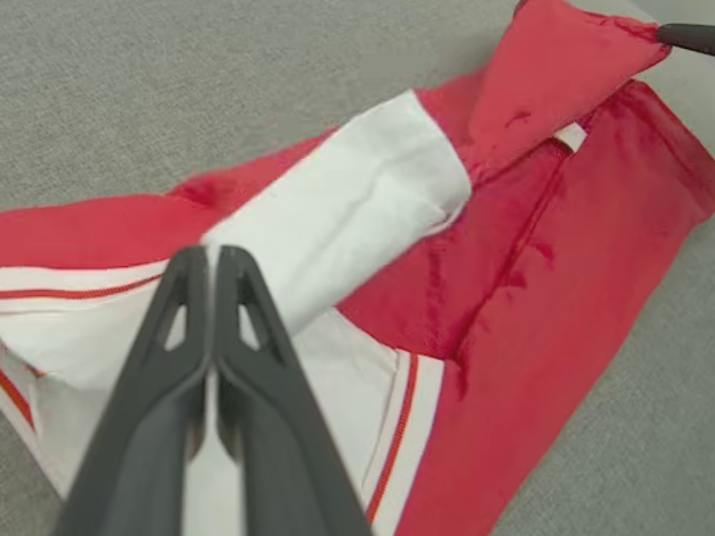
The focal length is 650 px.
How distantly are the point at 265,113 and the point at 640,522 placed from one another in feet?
0.801

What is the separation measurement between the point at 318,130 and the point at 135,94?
93mm

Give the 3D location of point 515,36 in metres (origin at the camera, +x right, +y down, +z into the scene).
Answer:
(0.087, -0.132, 0.389)

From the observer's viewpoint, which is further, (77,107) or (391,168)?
(77,107)

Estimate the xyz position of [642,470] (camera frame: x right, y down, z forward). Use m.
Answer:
(0.122, 0.089, 0.325)

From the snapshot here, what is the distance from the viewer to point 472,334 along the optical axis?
28.3 centimetres

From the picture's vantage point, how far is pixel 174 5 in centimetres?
34.0

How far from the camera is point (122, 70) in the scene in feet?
0.957

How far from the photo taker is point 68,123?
0.259 m

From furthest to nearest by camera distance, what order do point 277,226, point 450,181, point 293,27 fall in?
1. point 293,27
2. point 450,181
3. point 277,226

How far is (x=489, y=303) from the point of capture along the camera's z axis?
298 mm

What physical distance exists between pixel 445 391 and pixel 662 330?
162 mm

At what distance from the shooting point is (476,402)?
0.271 metres

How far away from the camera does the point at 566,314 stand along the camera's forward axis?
0.325 meters

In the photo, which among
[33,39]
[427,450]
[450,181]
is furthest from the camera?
[33,39]

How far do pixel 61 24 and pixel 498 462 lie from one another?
0.917 feet

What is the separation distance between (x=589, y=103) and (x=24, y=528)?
1.153 feet

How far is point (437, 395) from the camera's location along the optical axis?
0.861 feet

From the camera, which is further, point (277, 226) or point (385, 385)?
point (385, 385)

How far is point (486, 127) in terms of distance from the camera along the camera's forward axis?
349 millimetres

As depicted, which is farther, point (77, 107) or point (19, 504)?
point (77, 107)

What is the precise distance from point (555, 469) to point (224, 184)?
0.587 feet

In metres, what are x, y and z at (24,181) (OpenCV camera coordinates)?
(-0.131, -0.034, 0.234)
